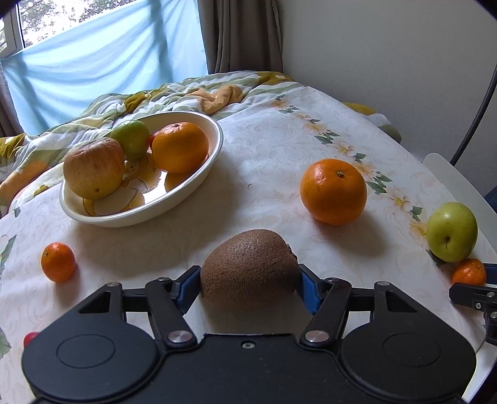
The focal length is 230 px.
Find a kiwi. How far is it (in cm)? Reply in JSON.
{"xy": [252, 269], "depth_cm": 11.7}
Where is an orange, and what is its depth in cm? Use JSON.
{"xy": [334, 192], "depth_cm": 16.2}
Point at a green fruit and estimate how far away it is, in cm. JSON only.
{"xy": [132, 135], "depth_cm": 22.7}
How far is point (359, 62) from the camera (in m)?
0.671
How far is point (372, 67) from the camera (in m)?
0.630
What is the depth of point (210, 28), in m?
0.959
